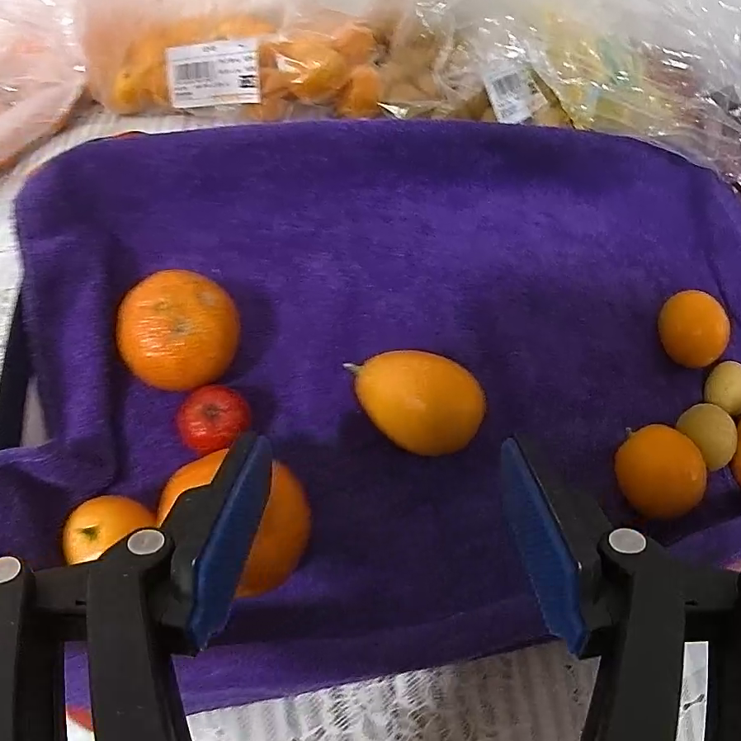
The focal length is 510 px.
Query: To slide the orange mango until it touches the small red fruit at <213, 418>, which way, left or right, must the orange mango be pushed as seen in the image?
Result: left
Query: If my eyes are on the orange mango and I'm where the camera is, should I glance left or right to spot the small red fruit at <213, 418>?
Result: left
